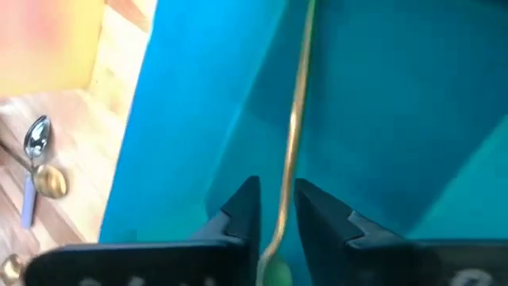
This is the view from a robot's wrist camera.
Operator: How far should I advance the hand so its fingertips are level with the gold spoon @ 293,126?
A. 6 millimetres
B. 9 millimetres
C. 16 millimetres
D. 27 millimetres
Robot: D.
